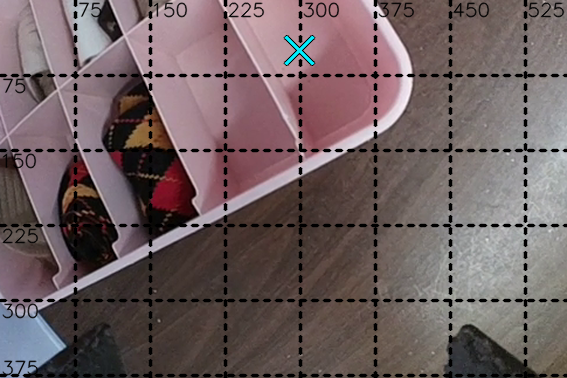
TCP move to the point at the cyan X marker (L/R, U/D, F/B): 0.01 m to the right, 0.04 m up, 0.20 m forward
